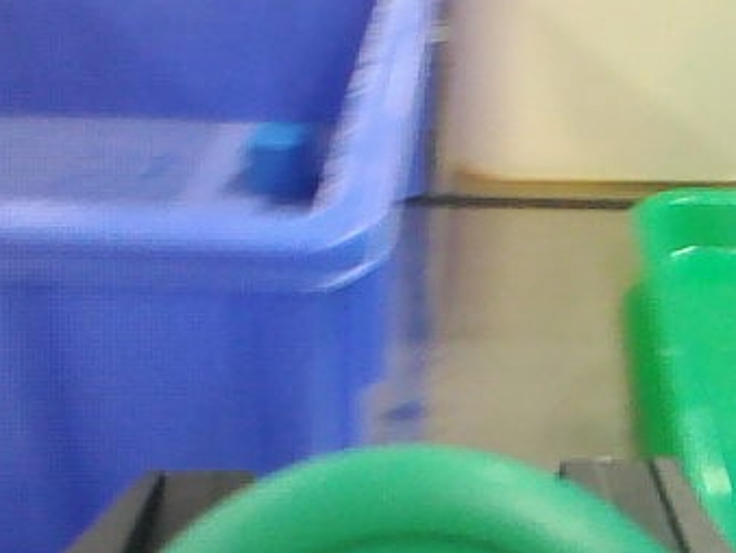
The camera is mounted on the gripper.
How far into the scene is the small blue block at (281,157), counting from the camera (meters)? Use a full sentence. Relative to the camera, the small blue block at (281,157) sits at a depth of 0.644 m.
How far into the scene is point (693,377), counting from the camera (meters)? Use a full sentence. Relative to the camera, point (693,377) sits at a depth of 0.460 m.
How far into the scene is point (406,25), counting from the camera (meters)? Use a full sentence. Relative to the camera, point (406,25) sits at a depth of 0.450 m.
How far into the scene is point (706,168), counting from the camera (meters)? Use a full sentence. Relative to the camera, point (706,168) sits at a depth of 0.674 m.
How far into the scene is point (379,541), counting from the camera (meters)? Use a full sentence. Relative to the camera, point (379,541) sits at a depth of 0.078 m.
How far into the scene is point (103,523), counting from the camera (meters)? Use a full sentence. Relative to the camera, point (103,523) sits at a depth of 0.108 m.
